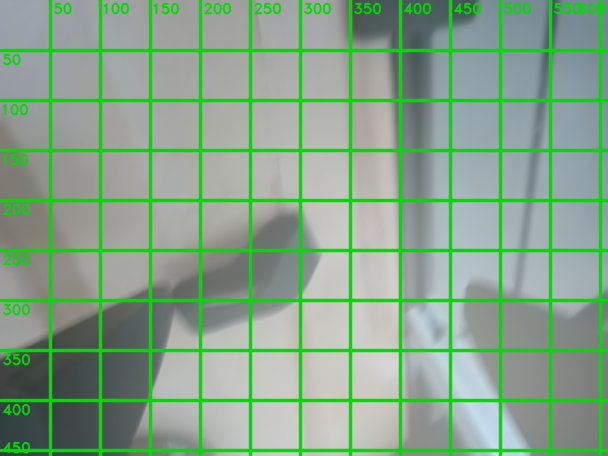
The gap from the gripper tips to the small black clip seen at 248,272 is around 0.046 m.
